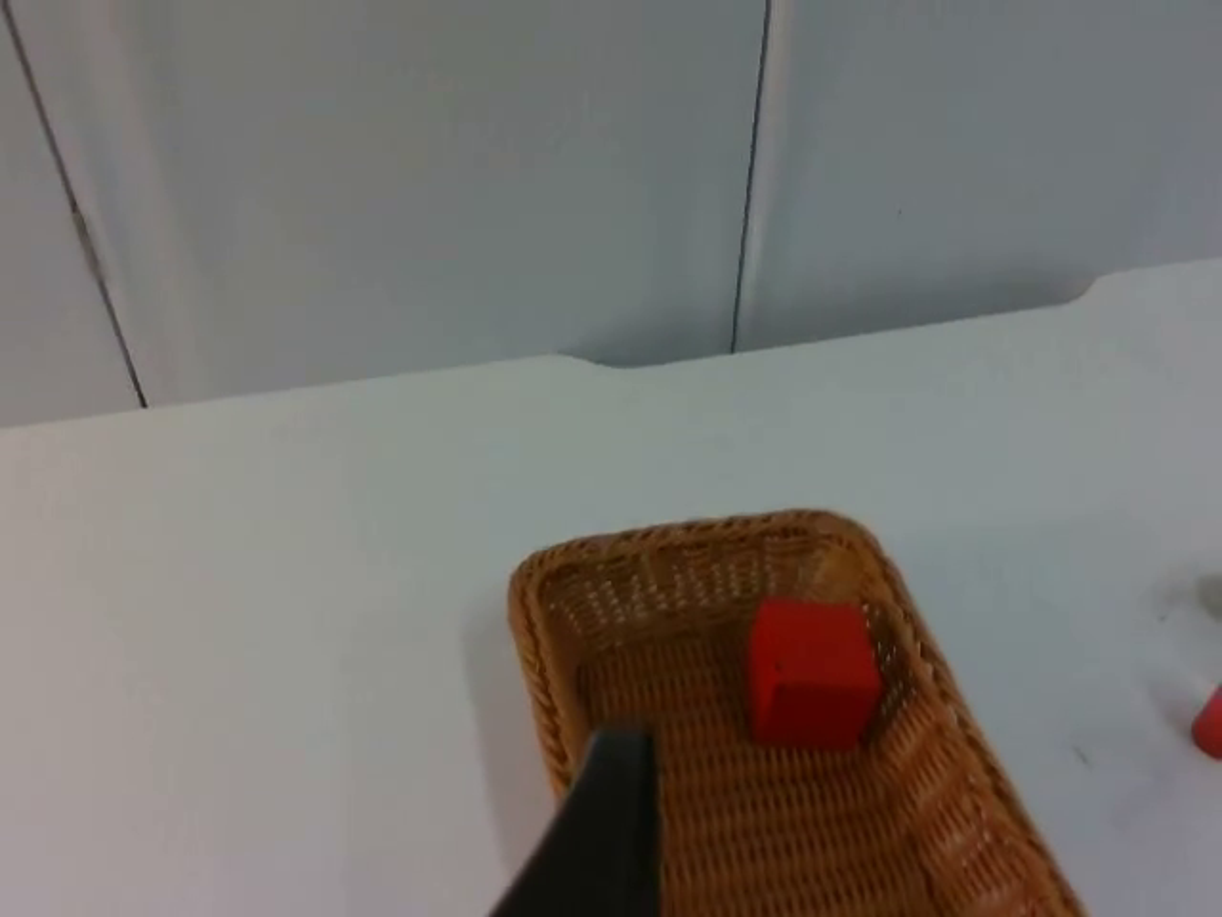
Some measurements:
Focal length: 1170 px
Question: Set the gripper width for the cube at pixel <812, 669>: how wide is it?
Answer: about 0.067 meters

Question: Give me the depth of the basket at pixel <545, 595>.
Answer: about 0.565 meters

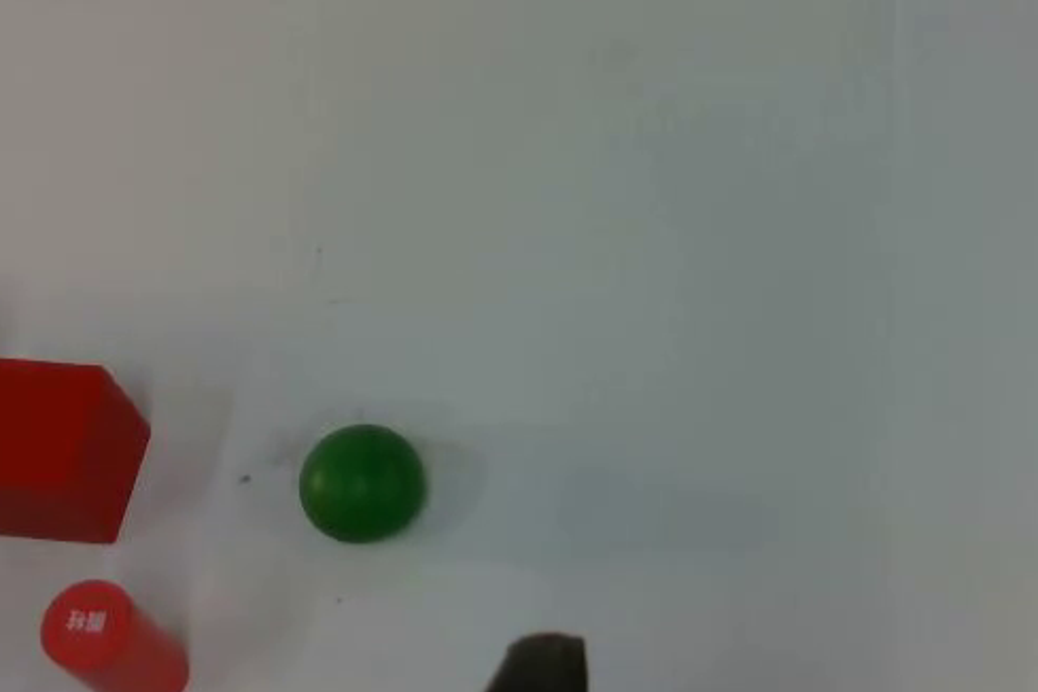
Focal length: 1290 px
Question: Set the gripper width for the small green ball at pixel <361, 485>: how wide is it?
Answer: about 0.045 meters

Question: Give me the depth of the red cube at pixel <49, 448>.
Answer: about 0.447 meters

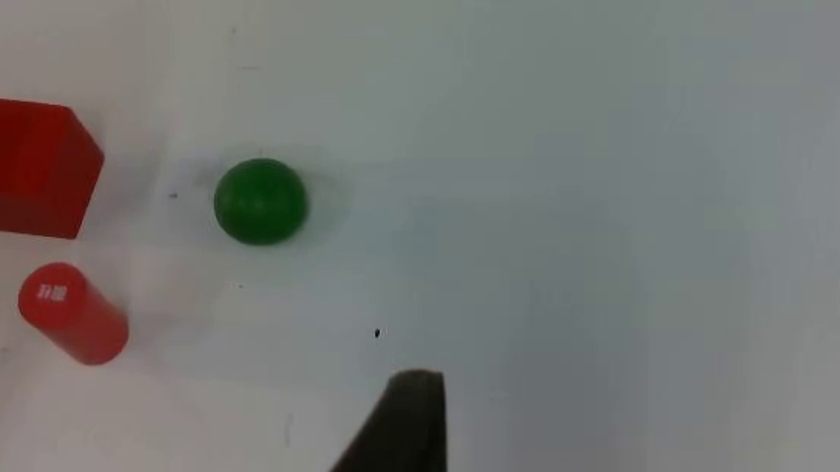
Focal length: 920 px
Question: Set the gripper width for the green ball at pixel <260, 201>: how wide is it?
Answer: about 0.045 meters

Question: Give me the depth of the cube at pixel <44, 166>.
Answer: about 0.431 meters

